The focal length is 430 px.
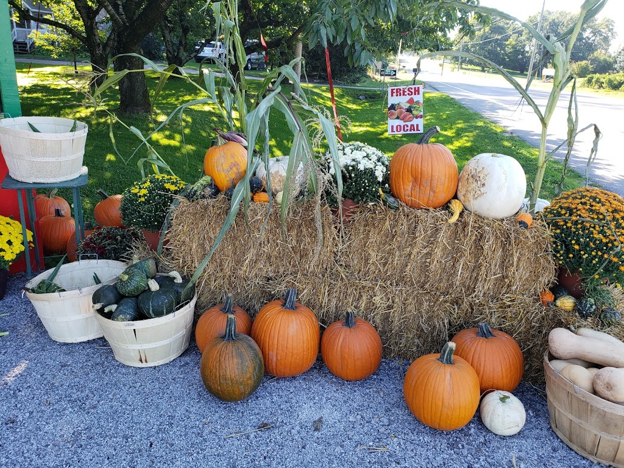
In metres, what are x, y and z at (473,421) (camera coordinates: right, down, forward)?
(0.91, 1.06, 2.45)

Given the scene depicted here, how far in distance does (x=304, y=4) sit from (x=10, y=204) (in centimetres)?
535

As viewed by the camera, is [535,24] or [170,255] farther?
[535,24]

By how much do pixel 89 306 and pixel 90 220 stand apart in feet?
7.24

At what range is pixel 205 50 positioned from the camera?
1014 inches

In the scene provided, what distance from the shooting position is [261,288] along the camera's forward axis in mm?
3084

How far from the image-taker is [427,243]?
2.77m

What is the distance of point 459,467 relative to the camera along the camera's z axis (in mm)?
2148

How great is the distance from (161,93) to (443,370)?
1172 centimetres

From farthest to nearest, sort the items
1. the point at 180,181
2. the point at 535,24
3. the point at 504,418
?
the point at 535,24 > the point at 180,181 > the point at 504,418

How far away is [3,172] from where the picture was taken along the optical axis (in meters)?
3.68

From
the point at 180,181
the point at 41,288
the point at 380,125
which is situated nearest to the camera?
the point at 41,288

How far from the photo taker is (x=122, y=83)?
8.45 m

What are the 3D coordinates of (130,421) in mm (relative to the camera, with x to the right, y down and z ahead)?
(-999, 1029, 2377)

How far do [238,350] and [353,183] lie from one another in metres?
1.25

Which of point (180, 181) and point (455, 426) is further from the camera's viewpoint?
point (180, 181)

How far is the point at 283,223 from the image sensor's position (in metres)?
2.34

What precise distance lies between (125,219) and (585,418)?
3173mm

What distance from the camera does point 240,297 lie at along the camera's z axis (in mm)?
3139

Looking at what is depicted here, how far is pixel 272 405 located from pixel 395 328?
0.97m

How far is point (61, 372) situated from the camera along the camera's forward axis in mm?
2754

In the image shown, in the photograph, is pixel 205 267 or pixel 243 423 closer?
pixel 243 423

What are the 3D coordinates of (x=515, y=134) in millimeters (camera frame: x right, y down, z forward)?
(5122, -2504, 10875)
